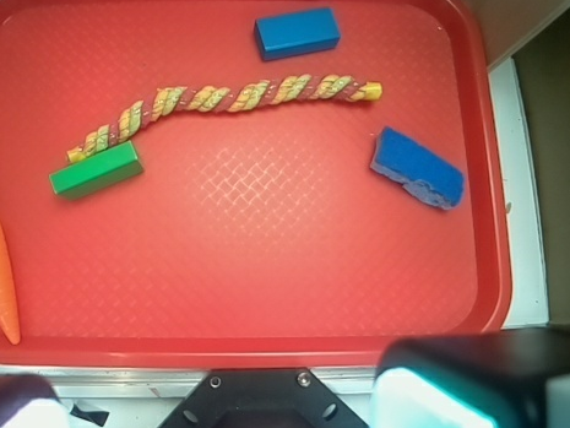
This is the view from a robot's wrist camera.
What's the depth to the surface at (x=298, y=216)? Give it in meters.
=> 0.299 m
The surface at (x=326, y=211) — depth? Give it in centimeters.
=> 30.3 cm
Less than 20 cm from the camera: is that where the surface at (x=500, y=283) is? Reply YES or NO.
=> NO
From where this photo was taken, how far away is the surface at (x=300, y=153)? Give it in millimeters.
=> 308 mm
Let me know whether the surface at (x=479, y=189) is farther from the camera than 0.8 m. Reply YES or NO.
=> NO
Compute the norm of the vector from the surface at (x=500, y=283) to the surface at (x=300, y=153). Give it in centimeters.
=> 17.2 cm
